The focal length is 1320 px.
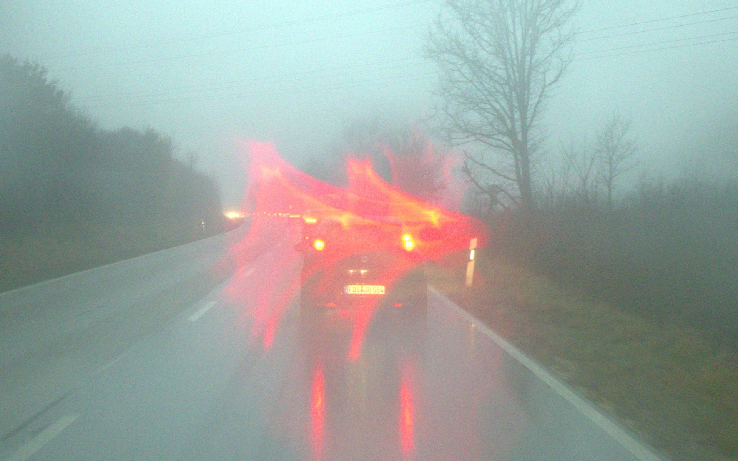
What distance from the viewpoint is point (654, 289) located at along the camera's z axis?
25.1 meters

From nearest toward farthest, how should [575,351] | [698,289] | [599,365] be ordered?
[599,365] → [575,351] → [698,289]

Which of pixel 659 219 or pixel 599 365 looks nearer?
pixel 599 365

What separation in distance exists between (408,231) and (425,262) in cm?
45

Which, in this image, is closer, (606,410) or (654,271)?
(606,410)

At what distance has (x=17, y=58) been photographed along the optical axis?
54258 mm

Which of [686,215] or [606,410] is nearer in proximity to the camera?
[606,410]

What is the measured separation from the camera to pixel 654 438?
916 centimetres

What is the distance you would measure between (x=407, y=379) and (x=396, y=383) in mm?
143

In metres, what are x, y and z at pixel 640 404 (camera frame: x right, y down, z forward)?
(2.16, 1.40, 10.36)

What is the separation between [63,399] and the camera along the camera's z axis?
10427mm

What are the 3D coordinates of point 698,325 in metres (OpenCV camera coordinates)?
(5.12, 1.53, 20.30)

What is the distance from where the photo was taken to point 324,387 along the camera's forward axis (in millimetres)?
16115

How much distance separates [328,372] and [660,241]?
11.9 metres

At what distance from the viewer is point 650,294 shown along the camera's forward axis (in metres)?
24.7

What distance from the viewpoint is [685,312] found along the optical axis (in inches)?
811

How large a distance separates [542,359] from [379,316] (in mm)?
3377

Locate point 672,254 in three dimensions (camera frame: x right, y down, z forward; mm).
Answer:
(5957, 553, 25646)

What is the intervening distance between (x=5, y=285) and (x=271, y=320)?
10402 mm

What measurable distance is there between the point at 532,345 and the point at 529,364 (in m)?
1.41

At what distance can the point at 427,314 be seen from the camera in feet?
53.0

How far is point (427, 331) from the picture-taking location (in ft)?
52.9

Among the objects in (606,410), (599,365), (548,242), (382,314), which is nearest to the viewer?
(606,410)
